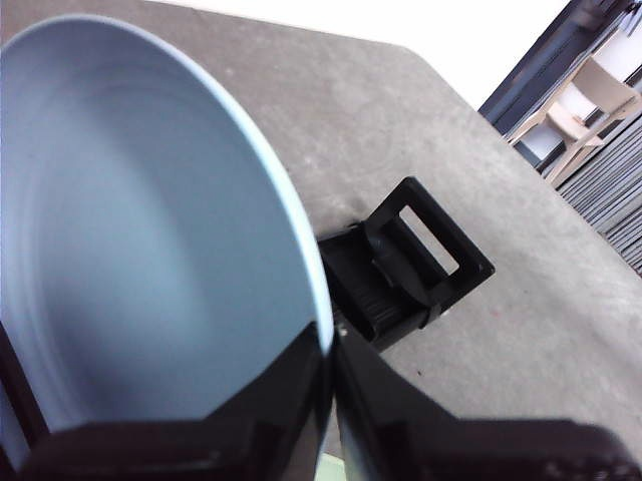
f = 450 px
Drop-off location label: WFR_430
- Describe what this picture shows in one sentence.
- A pale blue plate is seen close up on the left, with a black plastic object on a grey surface behind it and a wooden chair in the background.
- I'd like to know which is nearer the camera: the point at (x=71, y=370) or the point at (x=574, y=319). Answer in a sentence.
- The point at (x=71, y=370) is in front.
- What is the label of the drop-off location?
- The drop-off location label is WFR_430.
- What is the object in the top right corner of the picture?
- It is a light wooden chair.
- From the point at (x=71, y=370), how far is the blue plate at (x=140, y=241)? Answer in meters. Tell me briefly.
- Estimated: 0.069 meters.
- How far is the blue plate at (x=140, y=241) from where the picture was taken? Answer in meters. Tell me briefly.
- 0.170 meters from the camera.
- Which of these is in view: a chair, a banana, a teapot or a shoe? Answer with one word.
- Chair
